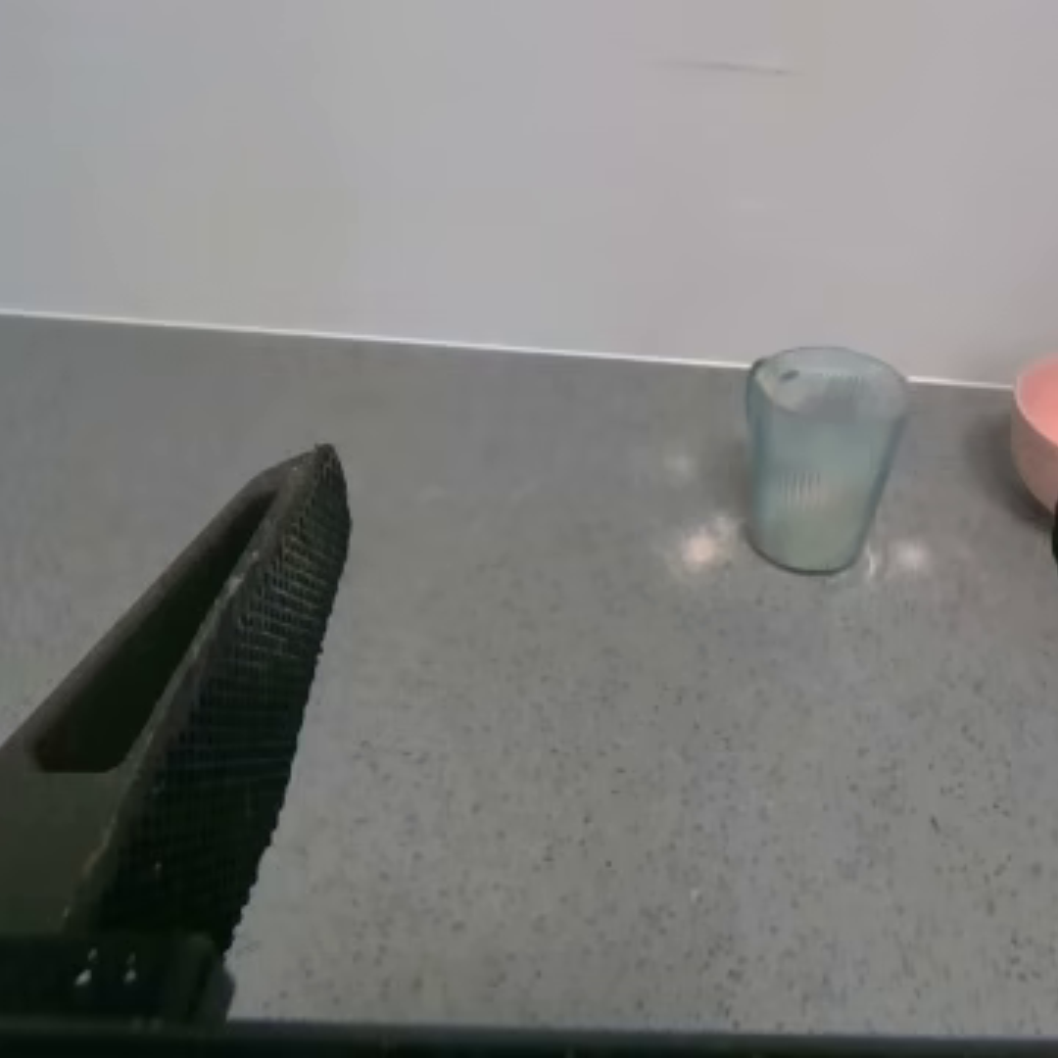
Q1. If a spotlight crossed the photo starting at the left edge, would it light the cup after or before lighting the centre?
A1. after

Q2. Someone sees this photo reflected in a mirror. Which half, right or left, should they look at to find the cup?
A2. left

